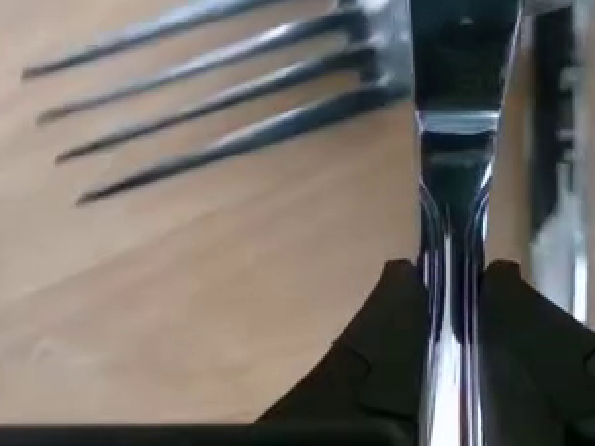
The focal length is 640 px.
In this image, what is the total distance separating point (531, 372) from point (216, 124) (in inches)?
2.96

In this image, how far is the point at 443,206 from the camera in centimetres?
8.9

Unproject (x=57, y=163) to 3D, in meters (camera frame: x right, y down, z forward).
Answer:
(-0.045, -0.012, 0.128)

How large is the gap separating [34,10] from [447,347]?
9.1 centimetres

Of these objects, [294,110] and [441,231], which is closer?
[441,231]

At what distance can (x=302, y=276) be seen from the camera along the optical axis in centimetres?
13.0

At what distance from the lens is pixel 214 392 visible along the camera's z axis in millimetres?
146

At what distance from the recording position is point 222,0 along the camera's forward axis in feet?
0.358

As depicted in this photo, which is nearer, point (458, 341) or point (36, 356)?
point (458, 341)

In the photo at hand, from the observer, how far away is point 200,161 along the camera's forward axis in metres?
0.123

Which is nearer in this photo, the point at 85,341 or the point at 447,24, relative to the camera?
the point at 447,24

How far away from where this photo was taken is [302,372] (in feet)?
0.461

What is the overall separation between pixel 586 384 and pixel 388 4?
0.069 meters

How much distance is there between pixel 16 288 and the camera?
0.468 feet

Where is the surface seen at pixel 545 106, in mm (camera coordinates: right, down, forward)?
(44, -21, 107)

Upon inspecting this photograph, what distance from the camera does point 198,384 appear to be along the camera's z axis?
146 mm

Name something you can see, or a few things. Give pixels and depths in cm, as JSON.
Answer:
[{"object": "table knife", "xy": [453, 24], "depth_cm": 8.0}, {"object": "handle", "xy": [451, 251], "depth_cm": 9.1}, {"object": "fork", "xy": [382, 24], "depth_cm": 10.6}]

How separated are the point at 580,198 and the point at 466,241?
38 mm
